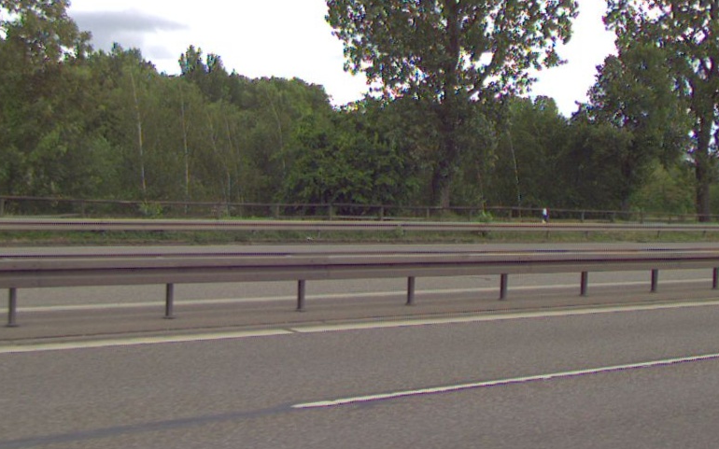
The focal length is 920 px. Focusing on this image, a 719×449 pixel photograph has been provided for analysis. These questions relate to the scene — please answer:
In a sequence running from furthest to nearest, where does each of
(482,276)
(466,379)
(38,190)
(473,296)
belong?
(38,190)
(482,276)
(473,296)
(466,379)

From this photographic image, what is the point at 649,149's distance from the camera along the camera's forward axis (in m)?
53.8

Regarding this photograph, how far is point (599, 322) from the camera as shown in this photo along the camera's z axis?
11585 millimetres

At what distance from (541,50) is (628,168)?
12.6 metres

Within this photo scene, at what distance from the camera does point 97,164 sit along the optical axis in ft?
123

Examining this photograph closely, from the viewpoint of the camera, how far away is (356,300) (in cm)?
1273

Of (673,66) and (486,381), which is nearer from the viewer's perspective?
(486,381)

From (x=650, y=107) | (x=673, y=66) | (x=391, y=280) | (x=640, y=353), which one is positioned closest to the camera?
(x=640, y=353)

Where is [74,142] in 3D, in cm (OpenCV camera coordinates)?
(-1195, -330, 3744)

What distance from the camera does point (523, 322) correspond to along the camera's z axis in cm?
1130

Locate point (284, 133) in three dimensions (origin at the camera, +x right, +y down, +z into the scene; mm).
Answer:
(-4105, -4720, 49051)

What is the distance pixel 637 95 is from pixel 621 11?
10.2 m

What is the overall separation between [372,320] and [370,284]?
4119 millimetres

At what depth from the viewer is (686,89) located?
61.1 m

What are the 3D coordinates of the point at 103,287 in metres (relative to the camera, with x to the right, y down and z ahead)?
(-3.73, 0.87, 13.10)

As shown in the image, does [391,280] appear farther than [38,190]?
No

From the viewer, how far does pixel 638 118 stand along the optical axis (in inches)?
2153

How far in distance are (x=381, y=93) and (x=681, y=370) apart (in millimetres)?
36502

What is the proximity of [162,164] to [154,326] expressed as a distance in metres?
31.4

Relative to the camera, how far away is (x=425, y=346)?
9.12 meters

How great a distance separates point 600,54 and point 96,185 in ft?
104

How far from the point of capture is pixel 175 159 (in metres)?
39.9

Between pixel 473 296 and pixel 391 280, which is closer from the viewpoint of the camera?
pixel 473 296
